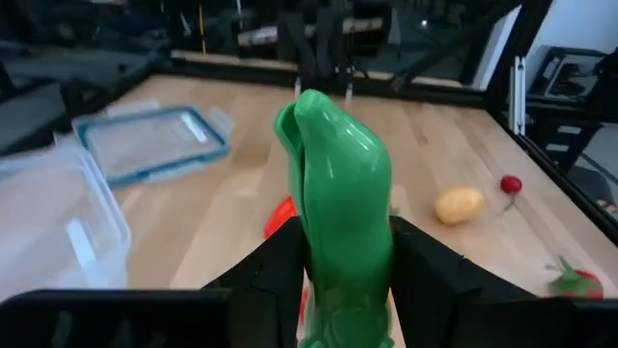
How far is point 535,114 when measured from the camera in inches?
26.30

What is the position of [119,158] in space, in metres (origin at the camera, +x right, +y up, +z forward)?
(-0.250, 0.025, 0.403)

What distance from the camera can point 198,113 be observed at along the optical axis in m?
0.51

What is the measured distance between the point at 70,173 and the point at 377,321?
0.34 m

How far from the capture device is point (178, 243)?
30.5cm

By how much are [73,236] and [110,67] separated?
3486mm

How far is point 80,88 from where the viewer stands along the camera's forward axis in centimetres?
53.1

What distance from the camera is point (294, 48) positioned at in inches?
13.90

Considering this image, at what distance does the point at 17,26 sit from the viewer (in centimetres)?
309.6

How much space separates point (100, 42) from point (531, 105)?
368.8 centimetres

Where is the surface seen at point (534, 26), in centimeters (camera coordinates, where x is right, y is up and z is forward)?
(41.2, 27.9, 57.3)

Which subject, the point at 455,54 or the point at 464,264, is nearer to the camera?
the point at 464,264

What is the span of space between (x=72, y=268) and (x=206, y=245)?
112mm

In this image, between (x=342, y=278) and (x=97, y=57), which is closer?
(x=342, y=278)

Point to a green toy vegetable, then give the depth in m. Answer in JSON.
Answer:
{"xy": [337, 165], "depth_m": 0.080}

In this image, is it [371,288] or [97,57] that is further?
[97,57]

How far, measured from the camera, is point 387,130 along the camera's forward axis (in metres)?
0.55

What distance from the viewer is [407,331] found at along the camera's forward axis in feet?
0.27
